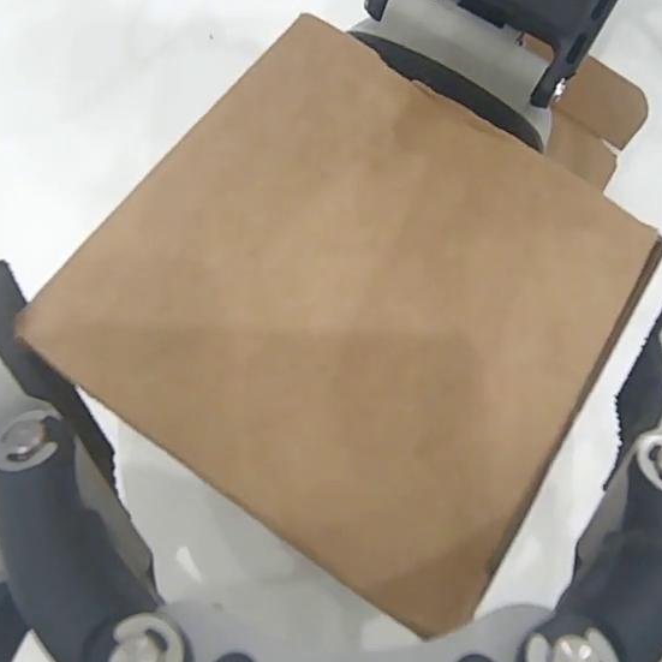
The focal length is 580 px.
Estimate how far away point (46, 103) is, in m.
0.19
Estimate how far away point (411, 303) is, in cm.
10.4
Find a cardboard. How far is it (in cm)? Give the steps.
Location: (363, 309)
Edge pixels: (162, 161), (558, 447)
Apparent span = sqrt((558 - 162)**2 + (447 - 161)**2) = 488 px
Actual span ~ 8.8 cm
Distance = focal length * actual span / apparent span = 580 * 8.8 / 488 = 10.5 cm
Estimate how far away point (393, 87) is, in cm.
11.8
